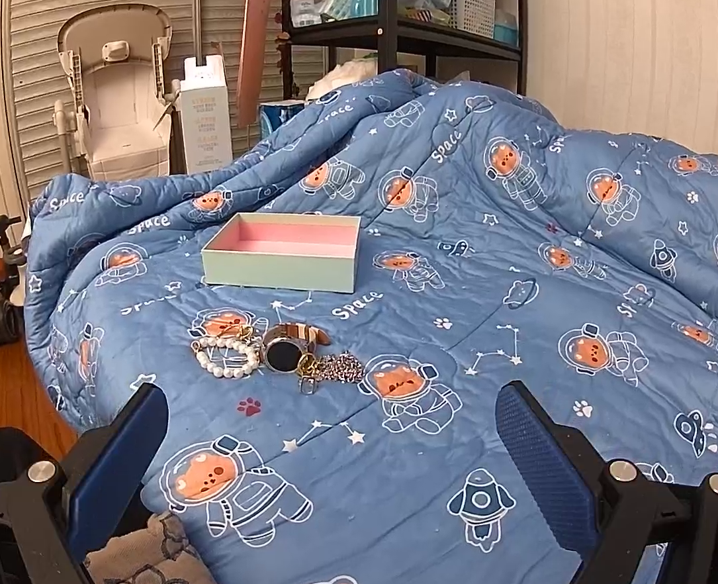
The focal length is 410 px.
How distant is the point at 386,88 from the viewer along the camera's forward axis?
80.7 centimetres

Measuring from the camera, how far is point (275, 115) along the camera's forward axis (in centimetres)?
87.7

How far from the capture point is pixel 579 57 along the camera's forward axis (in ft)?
3.793

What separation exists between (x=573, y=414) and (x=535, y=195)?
0.425 m

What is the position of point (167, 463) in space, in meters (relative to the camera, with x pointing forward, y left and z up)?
(0.273, 0.147, -0.137)

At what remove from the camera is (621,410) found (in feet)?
1.063

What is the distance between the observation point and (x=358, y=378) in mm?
381

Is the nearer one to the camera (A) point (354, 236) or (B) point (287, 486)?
(B) point (287, 486)

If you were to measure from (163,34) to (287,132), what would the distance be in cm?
108.2

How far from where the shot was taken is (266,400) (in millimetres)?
338

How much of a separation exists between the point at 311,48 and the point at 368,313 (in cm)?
197.0

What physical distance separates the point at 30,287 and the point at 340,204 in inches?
21.24

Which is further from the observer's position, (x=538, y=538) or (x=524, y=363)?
(x=524, y=363)

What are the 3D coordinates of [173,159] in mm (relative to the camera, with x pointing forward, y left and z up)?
(1502, 769, 545)

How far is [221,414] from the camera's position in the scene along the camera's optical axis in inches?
12.46

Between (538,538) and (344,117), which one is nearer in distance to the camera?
(538,538)

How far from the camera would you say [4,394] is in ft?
3.138

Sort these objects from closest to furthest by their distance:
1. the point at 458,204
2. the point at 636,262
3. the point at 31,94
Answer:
the point at 636,262 → the point at 458,204 → the point at 31,94

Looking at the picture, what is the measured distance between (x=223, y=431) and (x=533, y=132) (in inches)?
26.97

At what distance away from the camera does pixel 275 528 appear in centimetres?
23.4

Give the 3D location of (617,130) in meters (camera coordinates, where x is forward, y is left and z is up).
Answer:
(1.158, -0.941, 0.555)

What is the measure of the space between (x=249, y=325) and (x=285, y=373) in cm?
8.0

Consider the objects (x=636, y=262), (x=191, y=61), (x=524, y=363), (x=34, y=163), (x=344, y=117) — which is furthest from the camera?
(x=34, y=163)
